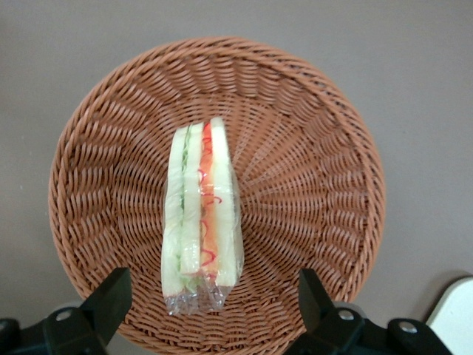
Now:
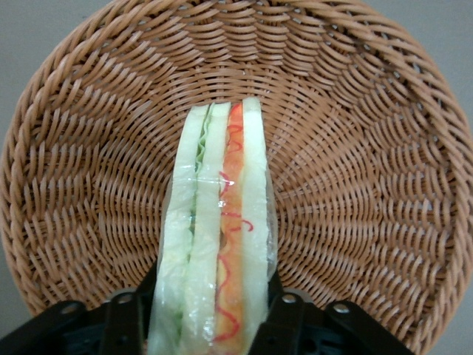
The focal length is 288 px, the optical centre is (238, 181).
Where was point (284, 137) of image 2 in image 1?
[245, 142]
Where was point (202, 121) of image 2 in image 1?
[184, 138]
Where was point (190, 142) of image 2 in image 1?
[177, 153]
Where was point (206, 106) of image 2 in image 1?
[186, 127]
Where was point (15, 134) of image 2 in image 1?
[58, 164]
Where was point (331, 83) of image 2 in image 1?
[272, 100]
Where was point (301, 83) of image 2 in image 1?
[252, 102]
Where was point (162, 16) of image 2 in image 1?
[149, 73]
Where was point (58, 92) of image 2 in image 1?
[84, 132]
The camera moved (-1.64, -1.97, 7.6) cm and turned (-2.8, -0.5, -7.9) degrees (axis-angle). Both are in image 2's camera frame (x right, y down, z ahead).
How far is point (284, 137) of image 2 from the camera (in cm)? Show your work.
In image 1: (245, 142)
Lens distortion: small
Corrected for the turn = (245, 142) rotated by (2.8, 0.5, 7.9) degrees = (254, 129)
Disparity in x = 254 - 284 = -30 px
Pixels from centre = 254 - 238 = 16 px
Depth = (focal length * move right - pixels from centre * move ahead) / disparity = (288 * (-1.64) - 16 * 7.6) / (-30) = (-472.32 - 121.6) / (-30) = -593.92 / (-30) = 19.8 cm
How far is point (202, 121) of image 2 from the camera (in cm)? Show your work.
In image 1: (184, 138)
Lens distortion: small
Corrected for the turn = (184, 138) rotated by (2.8, 0.5, 7.9) degrees = (194, 117)
Disparity in x = 194 - 202 = -8 px, too small to triangulate
Estimated depth ≈ 17.1 cm
